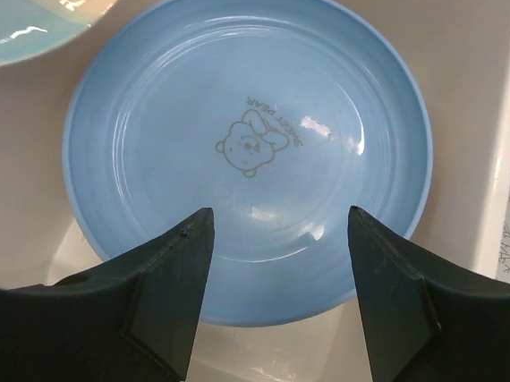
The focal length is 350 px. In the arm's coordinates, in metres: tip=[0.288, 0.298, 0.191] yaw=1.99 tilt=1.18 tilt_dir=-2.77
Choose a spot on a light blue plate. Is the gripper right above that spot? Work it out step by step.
Light blue plate: pixel (250, 100)
Spot straight below the gripper: (273, 232)
Offset right in the image ≈ -0.015 m
Offset up in the image ≈ 0.081 m
Image right, in the arm's axes = (cos(yaw), sin(yaw)) = (cos(1.99), sin(1.99)) = (-0.407, 0.913)
Image up, in the arm's axes = (-sin(yaw), cos(yaw)) = (-0.913, -0.407)
Move = offset right · image right + offset up · image up = -0.015 · (-0.407, 0.913) + 0.081 · (-0.913, -0.407) = (-0.068, -0.047) m
Goal = tip + move = (0.288, 0.298) + (-0.068, -0.047) = (0.220, 0.251) m
Length of the move = √((-0.068)² + (-0.047)²) = 0.083 m
Lined up (within 0.02 m)? 0.083 ≥ 0.02, so no
